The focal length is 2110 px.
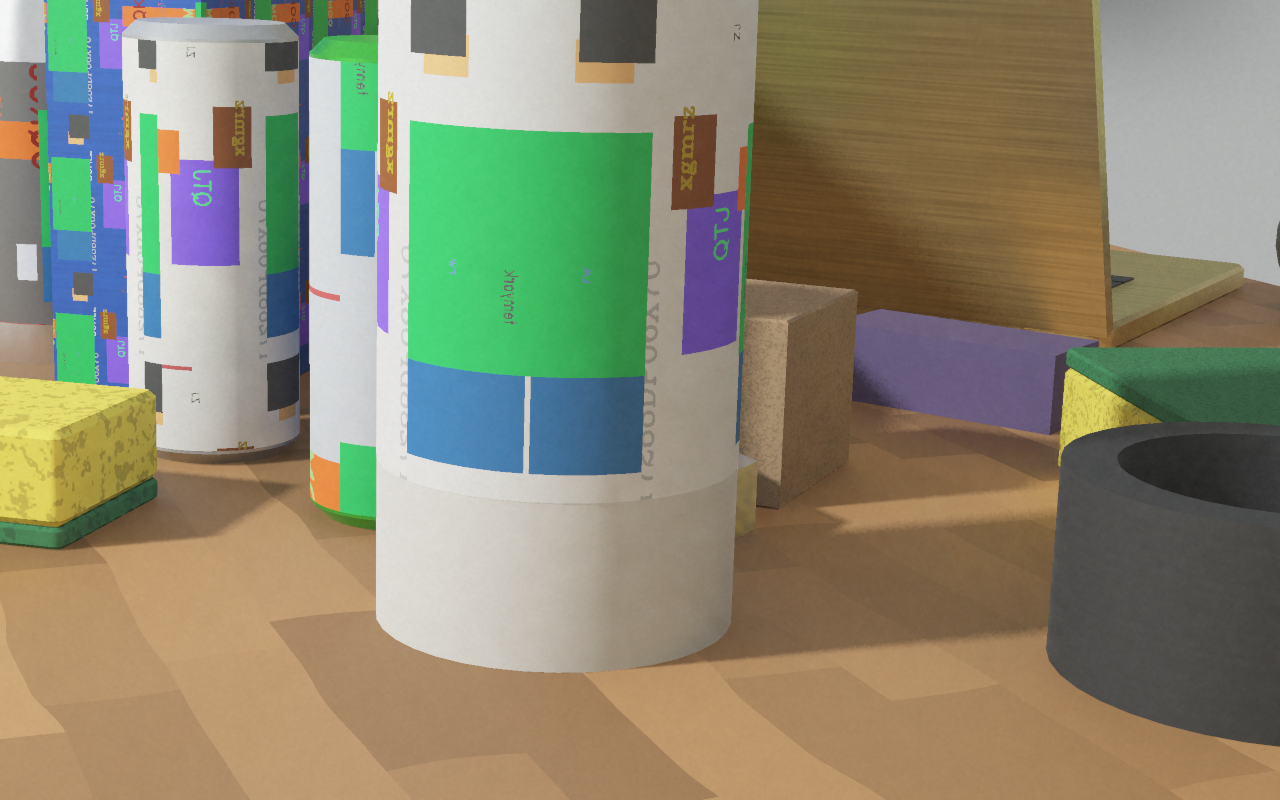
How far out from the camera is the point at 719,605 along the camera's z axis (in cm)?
50.4

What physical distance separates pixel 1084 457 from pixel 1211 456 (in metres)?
0.05

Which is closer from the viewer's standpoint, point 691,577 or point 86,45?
point 691,577

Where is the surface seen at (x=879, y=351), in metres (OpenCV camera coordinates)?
(0.086, -0.018, 0.760)

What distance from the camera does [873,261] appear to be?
35.66 inches

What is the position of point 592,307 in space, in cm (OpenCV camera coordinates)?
(-1.0, -2.0, 46.2)

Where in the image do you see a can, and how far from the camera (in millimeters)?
(213, 233), 633 millimeters

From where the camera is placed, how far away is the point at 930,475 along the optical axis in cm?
66.7

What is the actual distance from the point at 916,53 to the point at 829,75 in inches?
1.64

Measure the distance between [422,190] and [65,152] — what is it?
26.9 centimetres

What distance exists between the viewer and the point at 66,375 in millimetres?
711

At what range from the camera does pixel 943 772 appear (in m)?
0.43

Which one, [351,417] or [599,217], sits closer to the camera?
[599,217]

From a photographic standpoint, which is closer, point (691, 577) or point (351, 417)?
point (691, 577)

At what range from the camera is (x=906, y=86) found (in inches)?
33.57

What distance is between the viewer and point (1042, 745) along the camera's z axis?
0.45 meters

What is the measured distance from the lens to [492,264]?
1.515ft
